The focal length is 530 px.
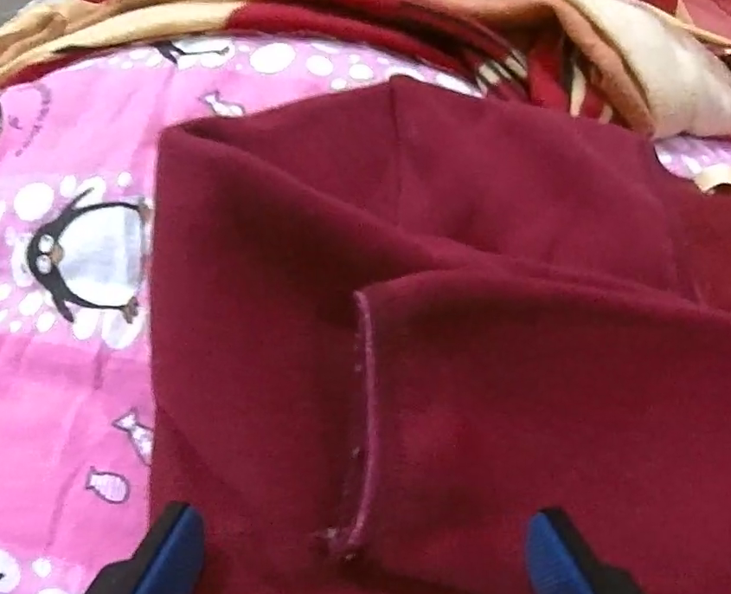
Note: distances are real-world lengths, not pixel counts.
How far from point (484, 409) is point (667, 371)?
0.060m

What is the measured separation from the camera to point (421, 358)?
125 mm

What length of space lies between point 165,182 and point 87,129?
9.0cm

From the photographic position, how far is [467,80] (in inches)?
9.40

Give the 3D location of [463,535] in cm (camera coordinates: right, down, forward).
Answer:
(2.4, 5.8, 12.0)

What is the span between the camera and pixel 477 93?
23.6 cm

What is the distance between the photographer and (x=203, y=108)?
20.0cm

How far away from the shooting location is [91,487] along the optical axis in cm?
13.6

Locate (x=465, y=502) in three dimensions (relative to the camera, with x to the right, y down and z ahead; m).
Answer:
(0.025, 0.050, 0.122)

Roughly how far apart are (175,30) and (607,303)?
22.2 centimetres

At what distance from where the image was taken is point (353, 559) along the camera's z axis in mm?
114

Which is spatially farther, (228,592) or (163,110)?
(163,110)

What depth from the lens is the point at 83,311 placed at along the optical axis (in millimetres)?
164

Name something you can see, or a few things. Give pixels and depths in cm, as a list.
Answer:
- dark red garment [515, 336]: 13.1 cm

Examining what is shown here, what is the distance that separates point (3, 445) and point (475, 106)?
0.195 meters

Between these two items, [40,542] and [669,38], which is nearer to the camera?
[40,542]

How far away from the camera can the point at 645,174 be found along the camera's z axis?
0.181m

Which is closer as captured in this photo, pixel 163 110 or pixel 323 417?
pixel 323 417
